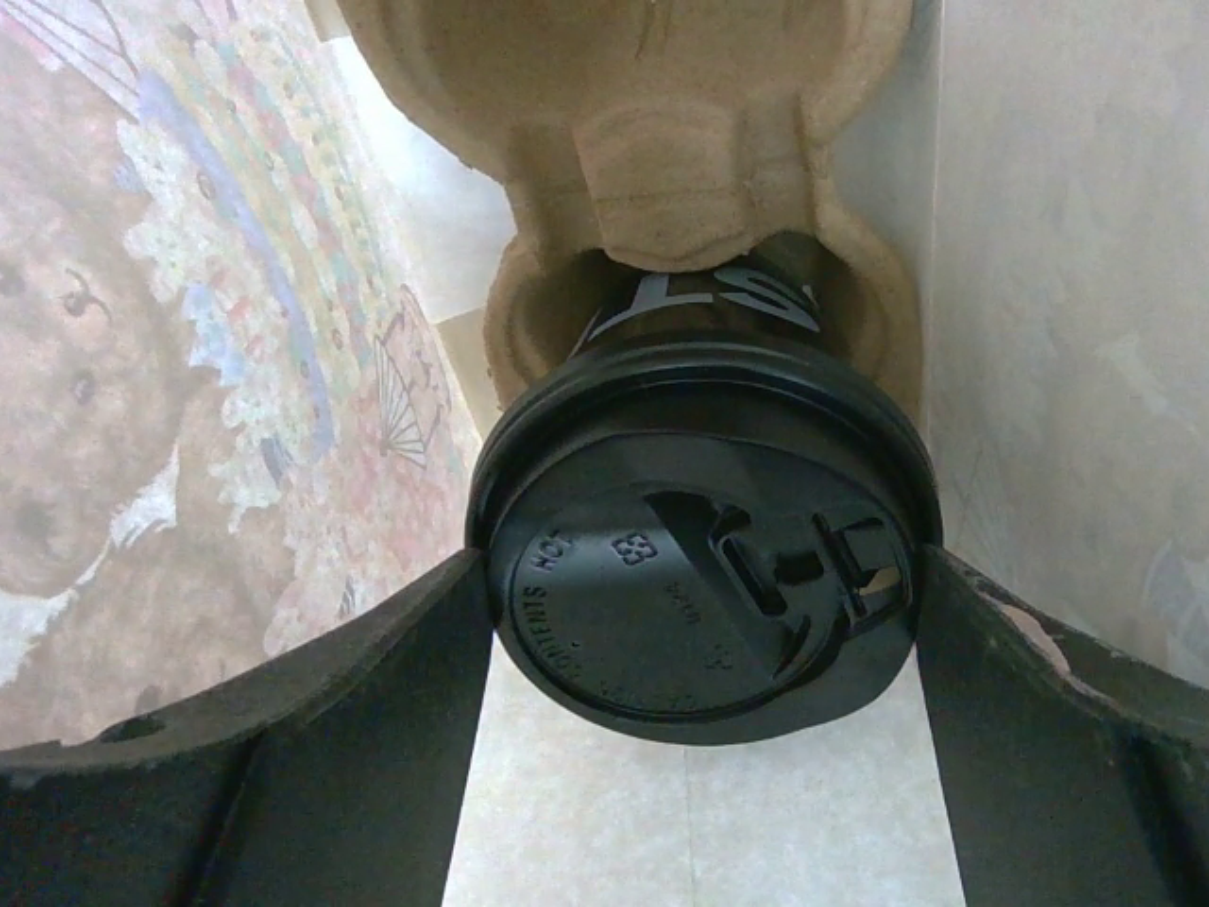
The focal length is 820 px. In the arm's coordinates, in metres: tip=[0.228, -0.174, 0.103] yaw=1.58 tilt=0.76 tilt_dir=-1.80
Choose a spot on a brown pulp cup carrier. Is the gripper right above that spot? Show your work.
Brown pulp cup carrier: at (650, 114)
Where the gripper would land: (704, 558)
Gap right in the image ≈ -0.055 m
Gap up in the image ≈ 0.056 m
Image right, in the arm's axes = (cos(yaw), sin(yaw)) = (cos(1.58), sin(1.58)) = (-0.009, 1.000)
Image up, in the arm's axes = (-sin(yaw), cos(yaw)) = (-1.000, -0.009)
Move = gap right × image right + gap up × image up = -0.055 × (-0.009, 1.000) + 0.056 × (-1.000, -0.009) = (-0.056, -0.056) m
New position = tip + move = (0.228, -0.174) + (-0.056, -0.056) = (0.172, -0.230) m
Distance to move = √((-0.056)² + (-0.056)²) = 0.079 m
Lined up (within 0.02 m)? 0.079 ≥ 0.02, so no
